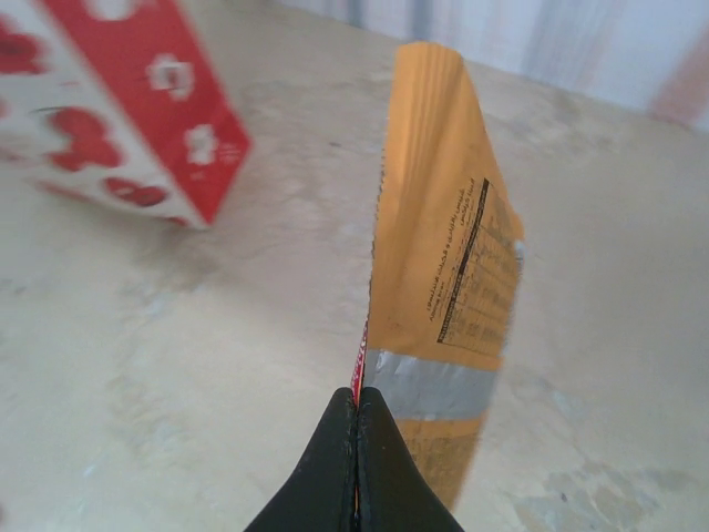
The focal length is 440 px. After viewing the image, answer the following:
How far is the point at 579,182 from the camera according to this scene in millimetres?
401

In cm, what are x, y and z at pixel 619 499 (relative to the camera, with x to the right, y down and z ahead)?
(18.0, 15.8, 29.0)

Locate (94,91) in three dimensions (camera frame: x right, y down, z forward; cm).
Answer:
(-16.2, -10.8, 27.2)

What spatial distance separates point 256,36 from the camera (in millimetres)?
536

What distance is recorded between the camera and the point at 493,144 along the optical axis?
429 millimetres

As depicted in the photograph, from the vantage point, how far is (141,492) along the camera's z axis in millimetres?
320

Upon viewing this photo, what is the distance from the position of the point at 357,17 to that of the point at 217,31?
179 millimetres

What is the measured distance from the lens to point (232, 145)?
0.425m

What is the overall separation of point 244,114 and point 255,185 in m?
0.099

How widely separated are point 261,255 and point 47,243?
0.222 metres

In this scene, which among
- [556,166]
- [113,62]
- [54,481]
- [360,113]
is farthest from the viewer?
[360,113]

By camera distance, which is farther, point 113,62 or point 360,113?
point 360,113

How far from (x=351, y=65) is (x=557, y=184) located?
0.861 ft

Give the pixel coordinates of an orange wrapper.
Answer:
(445,244)

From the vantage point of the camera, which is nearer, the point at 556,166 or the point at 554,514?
the point at 554,514

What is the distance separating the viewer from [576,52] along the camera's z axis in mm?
416

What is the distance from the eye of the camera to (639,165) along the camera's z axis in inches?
15.85

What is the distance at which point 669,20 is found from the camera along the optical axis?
0.357 m
